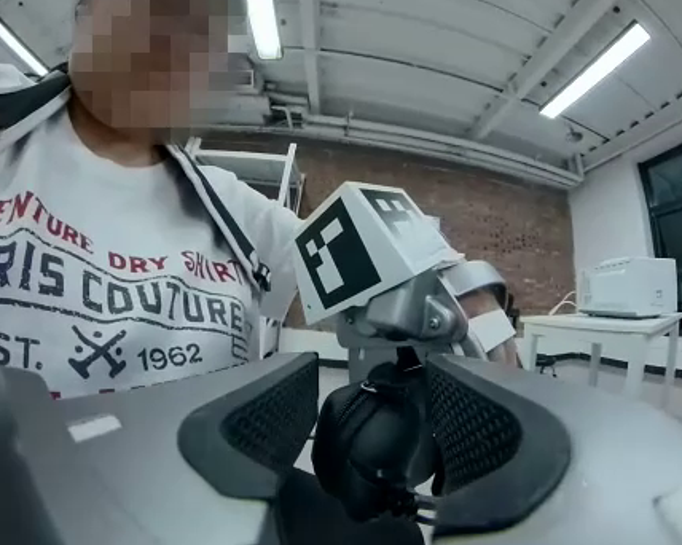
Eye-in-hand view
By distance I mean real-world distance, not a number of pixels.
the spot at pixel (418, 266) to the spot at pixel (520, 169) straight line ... 11.2 ft
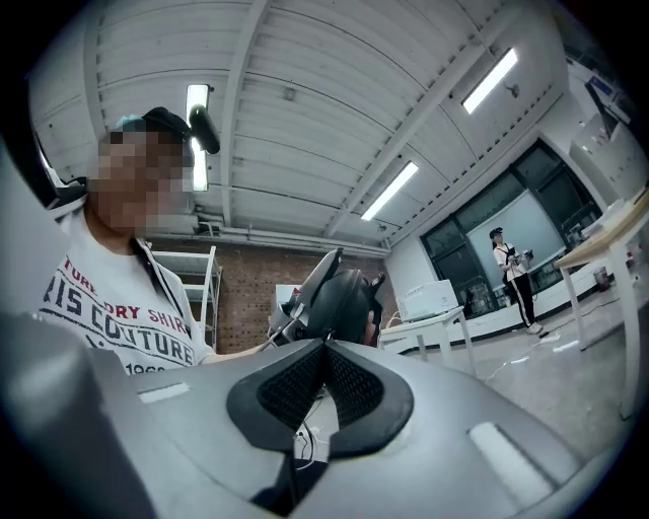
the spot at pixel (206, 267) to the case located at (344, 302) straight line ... 8.0 ft
